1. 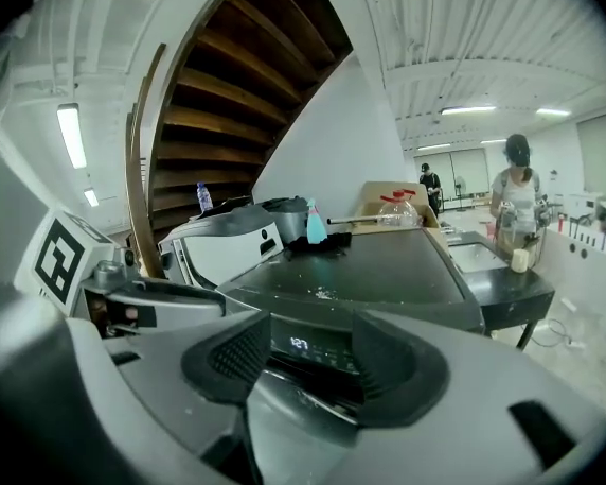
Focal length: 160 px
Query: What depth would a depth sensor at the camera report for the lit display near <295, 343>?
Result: approx. 10.7 inches
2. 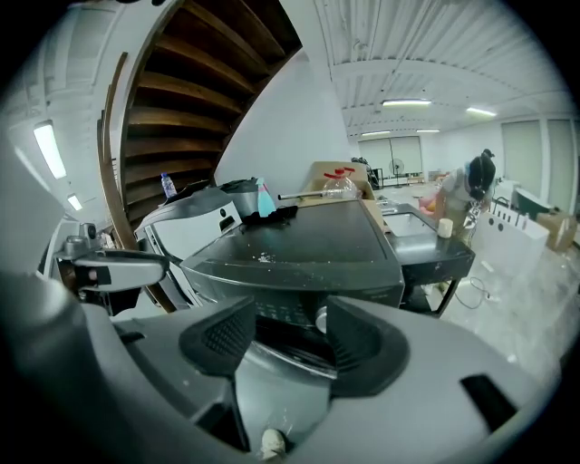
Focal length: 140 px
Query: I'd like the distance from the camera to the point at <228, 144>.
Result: approx. 60.5 inches
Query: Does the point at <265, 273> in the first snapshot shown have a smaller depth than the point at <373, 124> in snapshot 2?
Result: yes
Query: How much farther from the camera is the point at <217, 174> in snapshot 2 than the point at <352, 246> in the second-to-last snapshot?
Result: 47.5 inches
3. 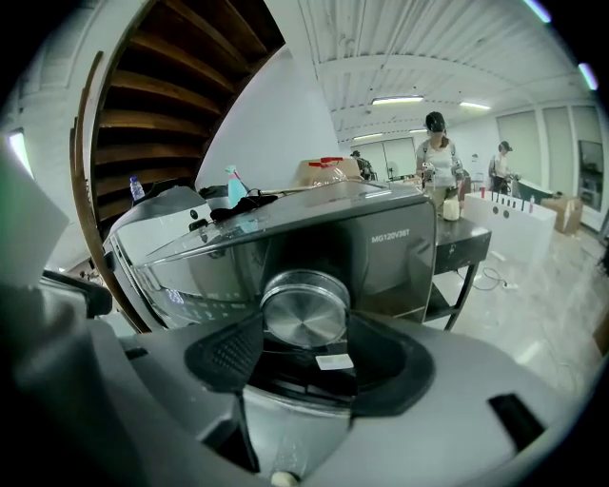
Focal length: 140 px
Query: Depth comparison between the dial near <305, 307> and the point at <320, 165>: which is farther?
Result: the point at <320, 165>
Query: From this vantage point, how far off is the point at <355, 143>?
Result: approx. 194.5 inches
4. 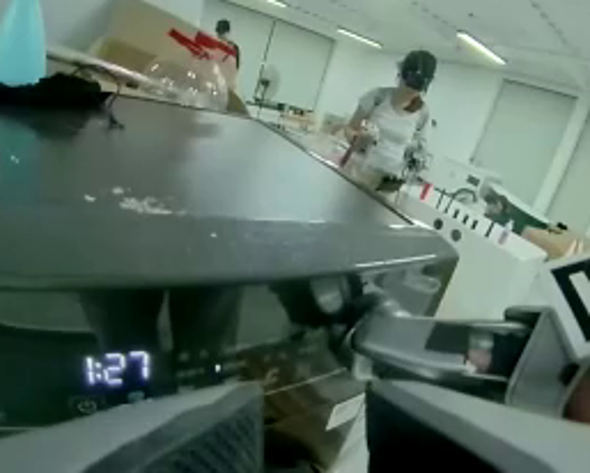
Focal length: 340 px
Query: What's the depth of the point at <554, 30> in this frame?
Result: approx. 118.3 inches
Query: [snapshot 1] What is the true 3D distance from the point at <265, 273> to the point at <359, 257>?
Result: approx. 11.4 inches
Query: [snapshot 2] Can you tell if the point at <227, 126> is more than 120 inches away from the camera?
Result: no
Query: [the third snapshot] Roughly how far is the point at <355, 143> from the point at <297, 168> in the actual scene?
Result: approx. 203.0 inches
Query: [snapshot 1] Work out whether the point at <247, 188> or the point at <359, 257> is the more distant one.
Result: the point at <247, 188>
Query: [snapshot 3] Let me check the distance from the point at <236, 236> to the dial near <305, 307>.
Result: approx. 2.8 inches
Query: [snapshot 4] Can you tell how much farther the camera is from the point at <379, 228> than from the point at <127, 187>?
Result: approx. 2.7 inches
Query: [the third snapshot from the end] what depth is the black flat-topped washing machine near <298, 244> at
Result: approx. 13.4 inches
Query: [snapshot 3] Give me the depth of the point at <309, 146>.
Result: approx. 53.2 inches
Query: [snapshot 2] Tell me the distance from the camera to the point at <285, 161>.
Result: approx. 59.5 inches
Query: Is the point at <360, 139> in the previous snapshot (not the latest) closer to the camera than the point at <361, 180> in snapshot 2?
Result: no
